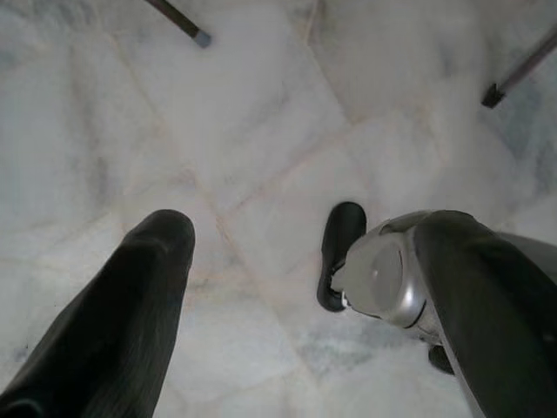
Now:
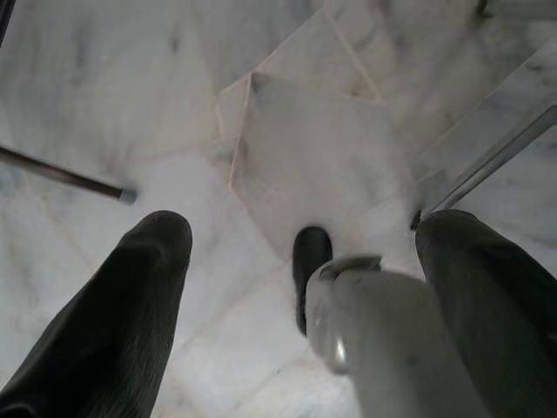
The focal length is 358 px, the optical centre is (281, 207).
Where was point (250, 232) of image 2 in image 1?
[321, 91]
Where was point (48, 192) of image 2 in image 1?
[119, 31]
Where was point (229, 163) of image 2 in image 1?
[306, 18]
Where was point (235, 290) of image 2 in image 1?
[300, 148]
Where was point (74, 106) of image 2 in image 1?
out of view
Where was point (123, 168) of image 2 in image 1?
[198, 13]
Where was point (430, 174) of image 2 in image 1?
[506, 49]
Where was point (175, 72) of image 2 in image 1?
out of view
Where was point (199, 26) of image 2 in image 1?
out of view
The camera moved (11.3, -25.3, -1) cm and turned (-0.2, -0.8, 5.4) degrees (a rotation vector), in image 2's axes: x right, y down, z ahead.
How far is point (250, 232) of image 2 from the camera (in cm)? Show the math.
In image 1: (321, 91)
Lens distortion: small
Corrected for the turn = (321, 91) rotated by (0.2, 0.8, -5.4) degrees = (315, 86)
Shift in y = 86 - 232 = -146 px
Pixels from centre = 86 - 207 = -121 px
Depth = (focal length * move down - pixels from centre * move ahead) / shift = (358 * (-25.3) - (-121) * (-1)) / (-146) = (-9057.4 - 121) / (-146) = -9178.4 / (-146) = 62.9 cm
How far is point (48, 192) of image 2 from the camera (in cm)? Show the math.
In image 1: (119, 31)
Lens distortion: small
Corrected for the turn = (119, 31) rotated by (0.2, 0.8, -5.4) degrees = (109, 46)
Shift in y = 46 - 192 = -146 px
Pixels from centre = 46 - 207 = -161 px
Depth = (focal length * move down - pixels from centre * move ahead) / shift = (358 * (-25.3) - (-161) * (-1)) / (-146) = (-9057.4 - 161) / (-146) = -9218.4 / (-146) = 63.1 cm
